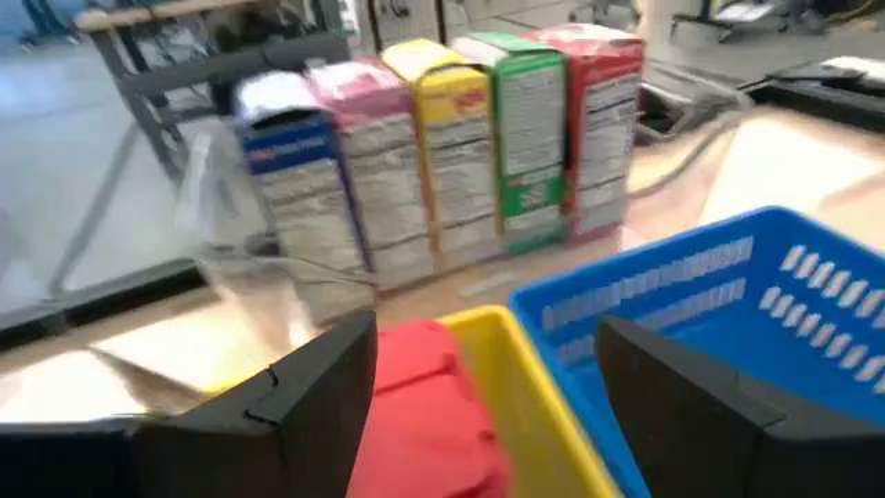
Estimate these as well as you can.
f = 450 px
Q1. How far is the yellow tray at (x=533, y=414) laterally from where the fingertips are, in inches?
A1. Probably 0.8 inches to the right.

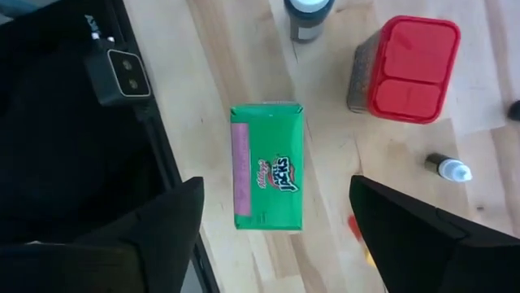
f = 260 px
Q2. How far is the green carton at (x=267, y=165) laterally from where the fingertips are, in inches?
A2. Probably 0.2 inches to the left.

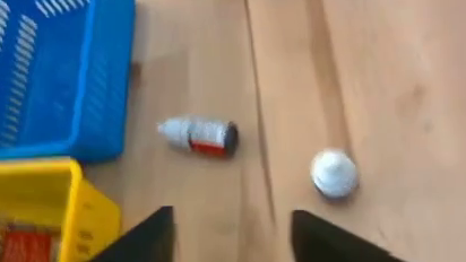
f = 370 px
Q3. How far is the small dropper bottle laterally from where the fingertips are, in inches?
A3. Probably 0.4 inches to the left.

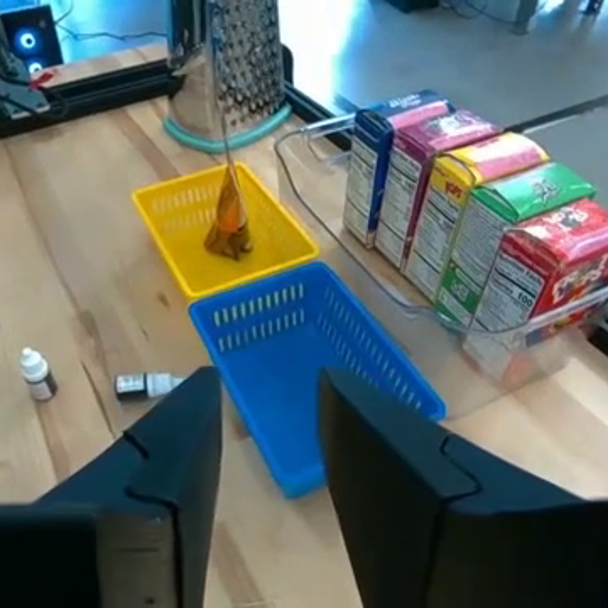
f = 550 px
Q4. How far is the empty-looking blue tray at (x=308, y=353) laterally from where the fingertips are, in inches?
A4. Probably 2.0 inches to the right.

